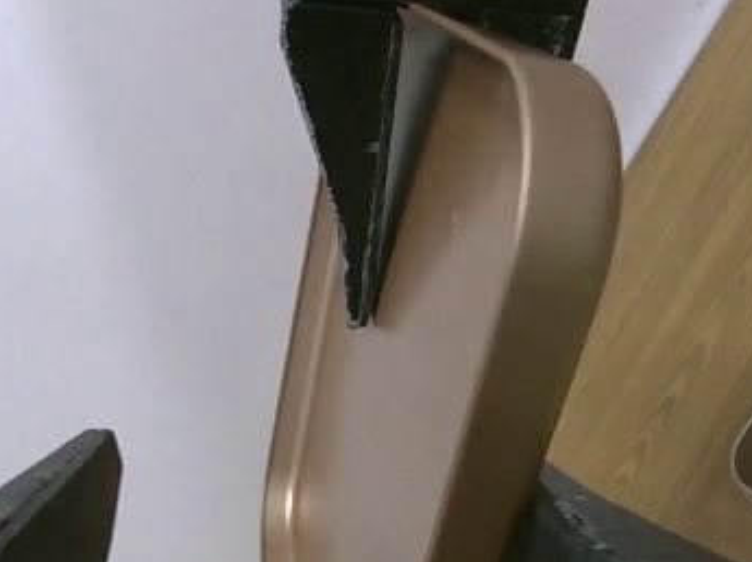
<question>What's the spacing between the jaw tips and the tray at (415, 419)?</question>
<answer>3 centimetres</answer>
